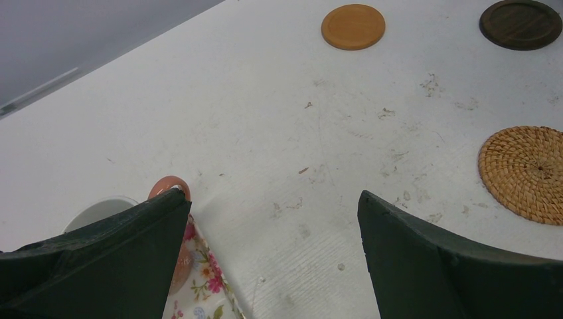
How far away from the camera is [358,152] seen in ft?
1.07

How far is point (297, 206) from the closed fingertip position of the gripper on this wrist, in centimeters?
16.4

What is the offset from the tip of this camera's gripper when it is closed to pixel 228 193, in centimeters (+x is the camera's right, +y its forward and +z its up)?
(-5.3, 18.0, -1.8)

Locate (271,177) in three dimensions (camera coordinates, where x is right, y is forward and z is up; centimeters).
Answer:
(-1.0, 33.0, -1.6)

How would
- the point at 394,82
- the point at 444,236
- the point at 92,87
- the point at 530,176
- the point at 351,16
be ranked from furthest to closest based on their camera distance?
1. the point at 92,87
2. the point at 351,16
3. the point at 394,82
4. the point at 530,176
5. the point at 444,236

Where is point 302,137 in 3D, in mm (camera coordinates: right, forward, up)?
(27, 347, 30)

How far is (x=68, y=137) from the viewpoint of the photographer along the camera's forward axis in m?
0.41

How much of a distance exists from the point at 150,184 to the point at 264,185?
144 millimetres

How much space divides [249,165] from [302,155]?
64 mm

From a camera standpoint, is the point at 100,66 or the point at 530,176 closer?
the point at 530,176

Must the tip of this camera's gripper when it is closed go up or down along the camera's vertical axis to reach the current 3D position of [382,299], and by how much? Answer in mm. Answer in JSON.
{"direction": "down", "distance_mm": 36}

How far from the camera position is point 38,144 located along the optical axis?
1.356 feet

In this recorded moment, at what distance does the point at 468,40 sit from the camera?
37.4 cm

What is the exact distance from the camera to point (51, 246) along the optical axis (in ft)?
0.24

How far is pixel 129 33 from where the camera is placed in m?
0.49

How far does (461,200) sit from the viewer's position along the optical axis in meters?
0.28

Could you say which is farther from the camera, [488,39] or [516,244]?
[488,39]

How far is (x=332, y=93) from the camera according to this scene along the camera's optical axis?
370mm

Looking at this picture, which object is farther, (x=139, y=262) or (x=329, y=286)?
(x=329, y=286)

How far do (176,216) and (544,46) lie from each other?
1.516 ft

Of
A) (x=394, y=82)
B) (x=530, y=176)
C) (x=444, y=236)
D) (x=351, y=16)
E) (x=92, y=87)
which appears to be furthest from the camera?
(x=92, y=87)

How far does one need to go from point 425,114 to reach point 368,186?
0.378 feet

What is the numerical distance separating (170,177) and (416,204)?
242mm

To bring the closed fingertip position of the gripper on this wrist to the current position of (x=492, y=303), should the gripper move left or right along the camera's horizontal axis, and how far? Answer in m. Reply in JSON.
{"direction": "right", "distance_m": 0.046}

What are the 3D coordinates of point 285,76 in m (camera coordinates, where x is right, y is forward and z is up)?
(0.007, 0.395, 0.119)

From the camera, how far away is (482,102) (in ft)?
1.08

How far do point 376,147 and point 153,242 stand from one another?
27.2 cm
